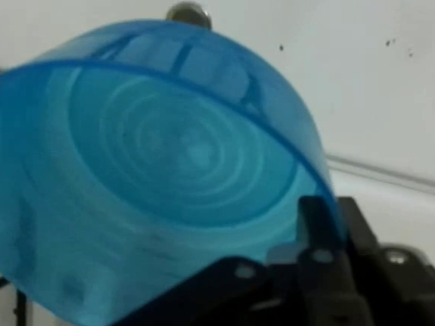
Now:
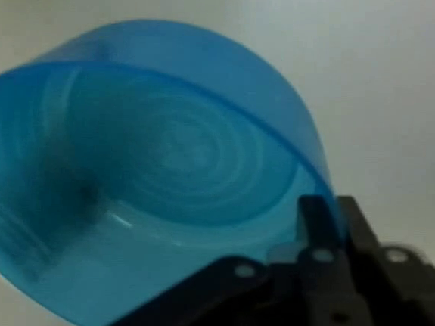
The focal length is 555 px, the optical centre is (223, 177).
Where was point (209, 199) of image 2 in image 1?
moved
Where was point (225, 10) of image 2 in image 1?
out of view
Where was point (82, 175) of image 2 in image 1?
moved
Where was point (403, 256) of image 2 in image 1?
on the gripper
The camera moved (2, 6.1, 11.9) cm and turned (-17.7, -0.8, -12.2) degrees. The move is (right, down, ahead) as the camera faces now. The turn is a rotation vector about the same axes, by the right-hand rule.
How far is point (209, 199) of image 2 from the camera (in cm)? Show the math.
Same point in image 1: it moved, so can't triangulate
Depth by eye ≈ 21.5 cm
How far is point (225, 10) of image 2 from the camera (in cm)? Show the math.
Same point in image 1: out of view, so can't triangulate
Depth by eye ≈ 22.1 cm
